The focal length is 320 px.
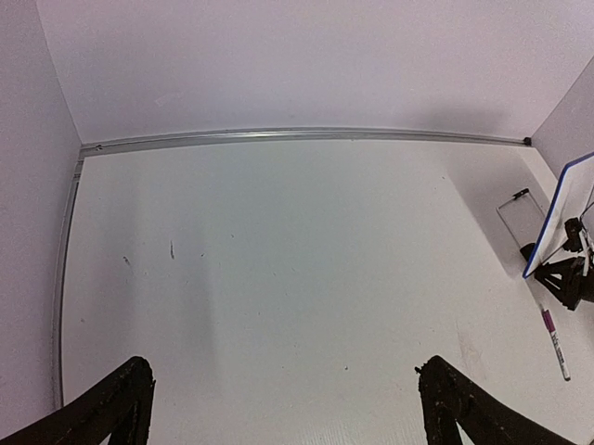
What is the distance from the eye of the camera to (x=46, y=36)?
30.6 cm

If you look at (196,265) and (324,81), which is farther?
(324,81)

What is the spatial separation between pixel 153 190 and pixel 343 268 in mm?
297

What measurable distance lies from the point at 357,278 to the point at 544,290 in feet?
1.295

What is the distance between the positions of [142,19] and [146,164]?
0.736ft

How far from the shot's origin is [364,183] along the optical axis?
512 mm

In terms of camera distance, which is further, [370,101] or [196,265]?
[370,101]

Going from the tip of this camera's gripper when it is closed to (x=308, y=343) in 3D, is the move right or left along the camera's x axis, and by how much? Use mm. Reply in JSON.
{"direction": "right", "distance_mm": 23}

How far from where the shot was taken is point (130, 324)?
13.05 inches

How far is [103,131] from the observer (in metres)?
0.477

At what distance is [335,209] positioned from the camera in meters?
0.472

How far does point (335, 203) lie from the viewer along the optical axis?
47.8 centimetres

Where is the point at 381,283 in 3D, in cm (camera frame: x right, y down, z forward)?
(12.7, 9.1, 41.5)

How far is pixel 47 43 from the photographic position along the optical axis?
0.315 metres

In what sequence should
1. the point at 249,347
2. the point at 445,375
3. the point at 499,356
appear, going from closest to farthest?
the point at 445,375, the point at 249,347, the point at 499,356

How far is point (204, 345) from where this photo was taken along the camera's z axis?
0.336m

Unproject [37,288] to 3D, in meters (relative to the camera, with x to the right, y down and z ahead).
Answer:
(-0.311, 0.089, 0.298)

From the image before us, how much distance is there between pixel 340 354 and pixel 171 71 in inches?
18.15

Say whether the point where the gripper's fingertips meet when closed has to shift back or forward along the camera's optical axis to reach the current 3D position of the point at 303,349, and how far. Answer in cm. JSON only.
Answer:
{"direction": "forward", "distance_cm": 25.7}

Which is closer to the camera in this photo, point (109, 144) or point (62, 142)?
point (62, 142)

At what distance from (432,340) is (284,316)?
20.5 cm

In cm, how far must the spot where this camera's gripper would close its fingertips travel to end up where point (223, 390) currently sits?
26.9

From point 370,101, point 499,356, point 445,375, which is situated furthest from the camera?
point 370,101

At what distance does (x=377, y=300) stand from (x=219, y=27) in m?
0.436

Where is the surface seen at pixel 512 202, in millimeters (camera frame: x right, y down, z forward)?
(480, -30, 563)

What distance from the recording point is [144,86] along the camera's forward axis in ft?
1.422

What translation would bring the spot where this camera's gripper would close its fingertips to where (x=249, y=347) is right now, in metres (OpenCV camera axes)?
(-0.047, 0.099, 0.249)
